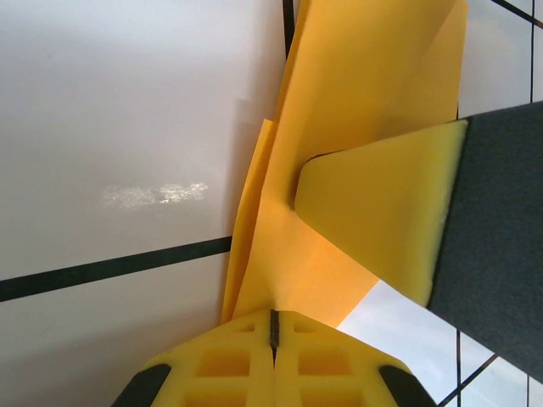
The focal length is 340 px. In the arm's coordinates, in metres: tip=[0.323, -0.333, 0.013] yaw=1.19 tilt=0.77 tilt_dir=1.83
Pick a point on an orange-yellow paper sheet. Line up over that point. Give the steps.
Orange-yellow paper sheet: at (372, 71)
Going straight down, the gripper lands at: (266, 323)
Error right in the image ≈ 0.032 m
Error up in the image ≈ 0.075 m
Image right, in the arm's axes = (cos(yaw), sin(yaw)) = (cos(1.19), sin(1.19)) = (0.372, 0.928)
Image up, in the arm's axes = (-sin(yaw), cos(yaw)) = (-0.928, 0.372)
Move = error right × image right + error up × image up = 0.032 × (0.372, 0.928) + 0.075 × (-0.928, 0.372) = (-0.058, 0.058) m
Goal = tip + move = (0.323, -0.333) + (-0.058, 0.058) = (0.265, -0.275) m
Distance to move = √((-0.058)² + 0.058²) = 0.082 m
Lined up to begin with (within 0.02 m)? 0.082 ≥ 0.02, so no
